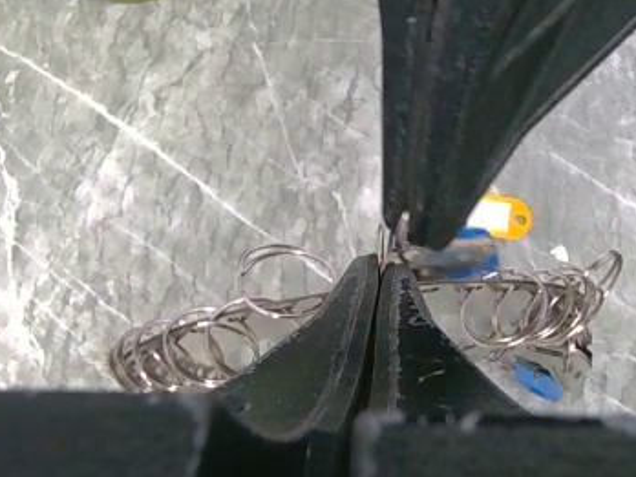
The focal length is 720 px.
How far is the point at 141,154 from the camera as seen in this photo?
15.48 inches

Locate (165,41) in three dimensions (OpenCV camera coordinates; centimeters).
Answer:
(-8.7, -11.4, 41.9)

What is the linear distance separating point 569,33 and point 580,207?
24.6 cm

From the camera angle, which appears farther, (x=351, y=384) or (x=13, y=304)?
(x=13, y=304)

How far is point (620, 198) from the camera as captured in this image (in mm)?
363

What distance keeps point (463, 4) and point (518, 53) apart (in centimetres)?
1.9

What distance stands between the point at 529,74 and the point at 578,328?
23.2 cm

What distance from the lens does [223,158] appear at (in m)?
0.389

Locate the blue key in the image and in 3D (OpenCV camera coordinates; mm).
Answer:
(543, 382), at (107, 69, 333)

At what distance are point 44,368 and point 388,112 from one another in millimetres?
278

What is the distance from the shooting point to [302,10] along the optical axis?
422 mm

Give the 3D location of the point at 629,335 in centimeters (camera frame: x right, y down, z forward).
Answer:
(15.2, 4.8, 33.7)

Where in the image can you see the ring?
(529,302)

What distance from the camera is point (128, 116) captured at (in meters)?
0.402

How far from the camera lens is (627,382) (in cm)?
32.9

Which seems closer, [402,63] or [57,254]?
[402,63]

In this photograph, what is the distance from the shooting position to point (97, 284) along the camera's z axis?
1.206 feet

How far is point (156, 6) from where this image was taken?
1.409ft
